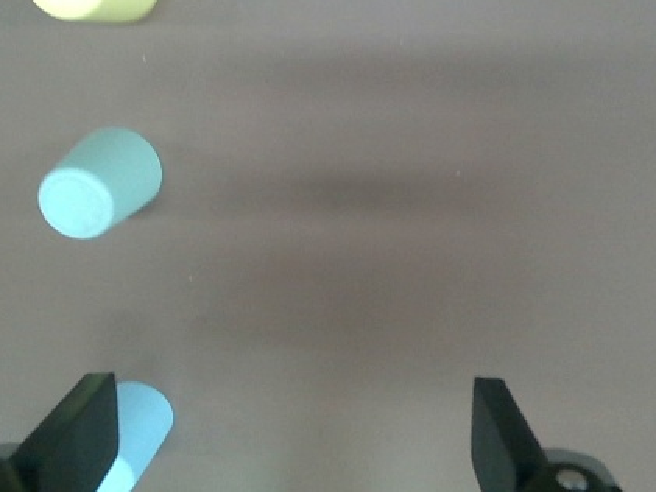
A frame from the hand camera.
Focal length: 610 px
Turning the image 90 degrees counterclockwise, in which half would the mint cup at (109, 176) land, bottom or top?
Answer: bottom
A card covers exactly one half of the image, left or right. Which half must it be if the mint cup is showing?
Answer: right
